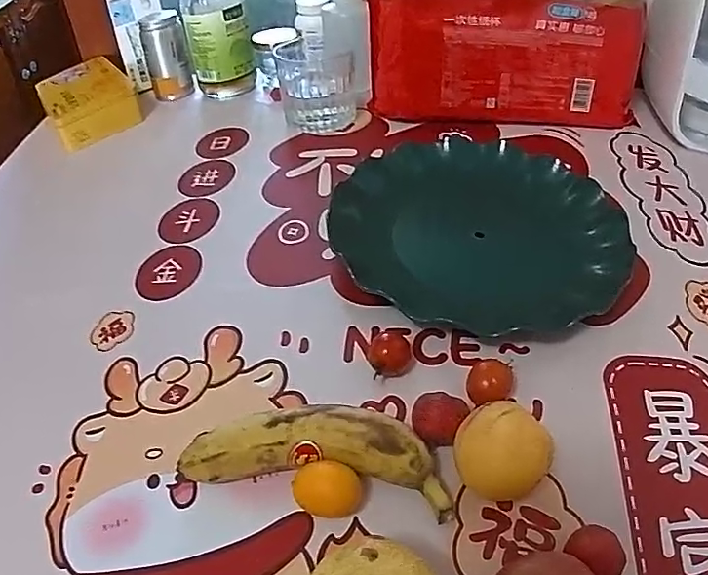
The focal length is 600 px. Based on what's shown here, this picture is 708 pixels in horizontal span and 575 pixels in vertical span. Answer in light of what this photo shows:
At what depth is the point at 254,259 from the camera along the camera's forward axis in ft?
1.541

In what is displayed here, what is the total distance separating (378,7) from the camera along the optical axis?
534 millimetres

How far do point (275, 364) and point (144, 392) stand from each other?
0.298 feet

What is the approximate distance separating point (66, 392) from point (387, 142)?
379mm

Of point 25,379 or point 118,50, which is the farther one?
point 118,50

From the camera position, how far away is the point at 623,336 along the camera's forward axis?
40.0 cm

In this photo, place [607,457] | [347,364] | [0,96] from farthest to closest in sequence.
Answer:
1. [0,96]
2. [347,364]
3. [607,457]

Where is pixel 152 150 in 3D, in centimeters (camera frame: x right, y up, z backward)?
(-21.3, 15.6, -61.7)

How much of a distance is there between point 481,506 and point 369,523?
6.4cm

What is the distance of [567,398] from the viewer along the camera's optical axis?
364mm

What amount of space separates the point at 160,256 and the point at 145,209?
0.079 metres

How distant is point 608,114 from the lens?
60.2 centimetres

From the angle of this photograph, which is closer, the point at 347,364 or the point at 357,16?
the point at 347,364

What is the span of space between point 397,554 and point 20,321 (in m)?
0.369

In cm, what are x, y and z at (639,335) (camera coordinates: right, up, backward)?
(20.6, -2.6, -40.1)

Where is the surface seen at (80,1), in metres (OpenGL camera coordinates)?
(-0.349, 0.405, -0.682)

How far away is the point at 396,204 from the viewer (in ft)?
1.623

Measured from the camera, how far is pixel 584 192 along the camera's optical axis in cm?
48.6

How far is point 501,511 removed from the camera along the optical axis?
1.017 ft

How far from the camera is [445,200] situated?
49.9cm

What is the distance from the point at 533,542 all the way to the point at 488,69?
449mm

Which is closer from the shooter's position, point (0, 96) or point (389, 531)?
point (389, 531)

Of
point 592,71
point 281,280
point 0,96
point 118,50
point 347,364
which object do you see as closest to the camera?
point 347,364
